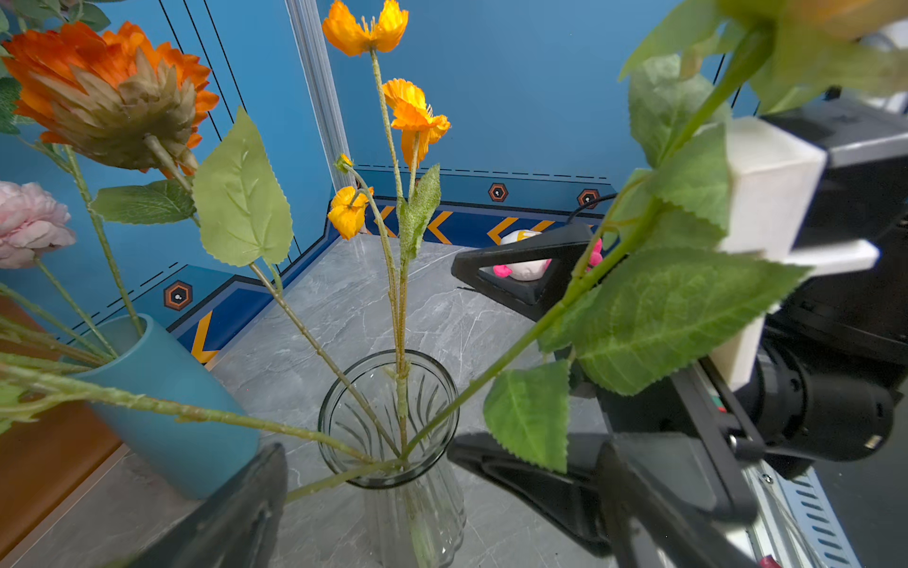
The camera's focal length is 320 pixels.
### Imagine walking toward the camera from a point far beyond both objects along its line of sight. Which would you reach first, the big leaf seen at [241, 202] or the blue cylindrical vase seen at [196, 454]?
the blue cylindrical vase

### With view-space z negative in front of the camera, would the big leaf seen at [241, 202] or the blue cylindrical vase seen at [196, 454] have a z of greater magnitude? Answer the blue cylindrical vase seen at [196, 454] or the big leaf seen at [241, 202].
the blue cylindrical vase

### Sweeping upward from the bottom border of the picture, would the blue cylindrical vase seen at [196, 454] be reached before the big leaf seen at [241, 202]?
yes

